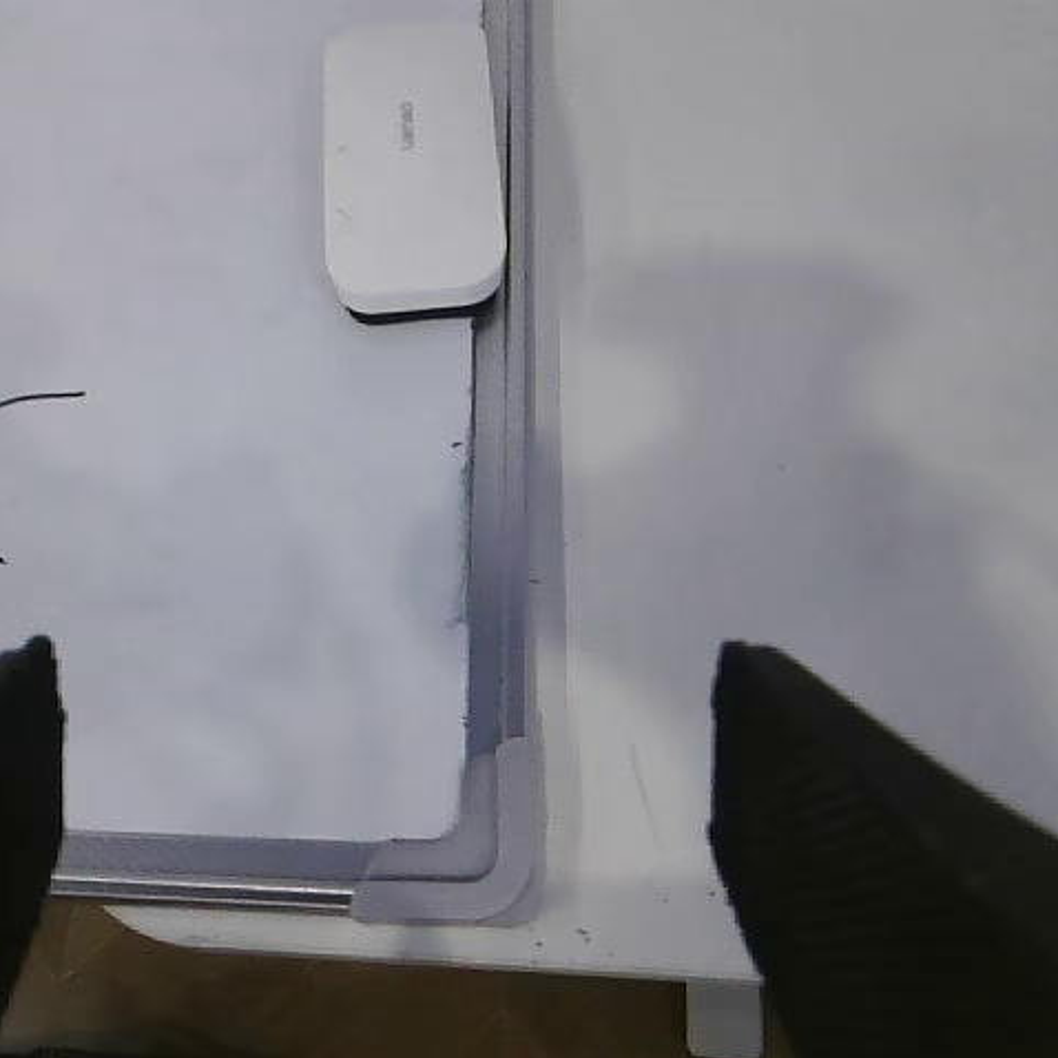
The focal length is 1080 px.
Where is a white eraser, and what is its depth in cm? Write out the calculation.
Location: (415, 211)
Edges: (325, 174), (499, 162)
Apparent size = sqrt((499 - 325)^2 + (174 - 162)^2) = 174 px
Physical size ≈ 6.2 cm
Distance from the camera = focal length * physical size / apparent size = 1080 * 6.2 / 174 = 38.5 cm
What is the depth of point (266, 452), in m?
0.36
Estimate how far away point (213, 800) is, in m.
0.31
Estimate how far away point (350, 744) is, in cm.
31.2
